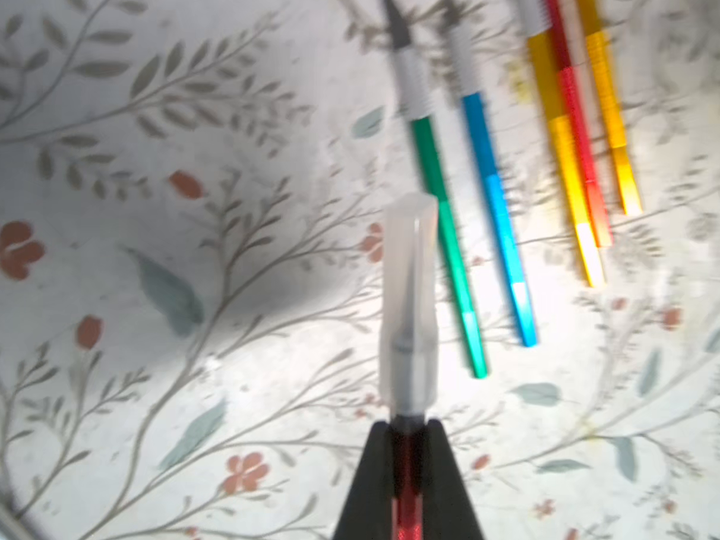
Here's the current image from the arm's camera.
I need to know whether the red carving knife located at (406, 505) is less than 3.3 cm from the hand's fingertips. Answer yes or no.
yes

